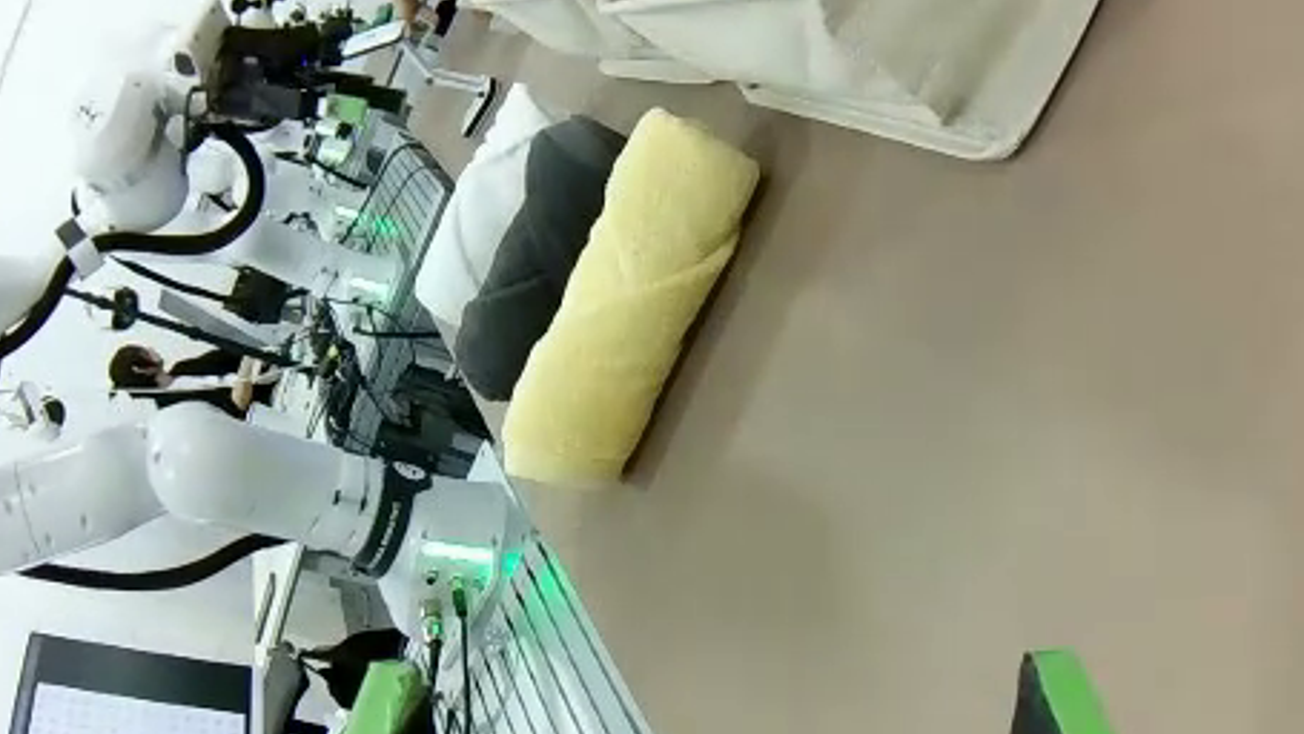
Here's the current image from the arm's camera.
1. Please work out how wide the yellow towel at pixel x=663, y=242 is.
Roughly 0.072 metres
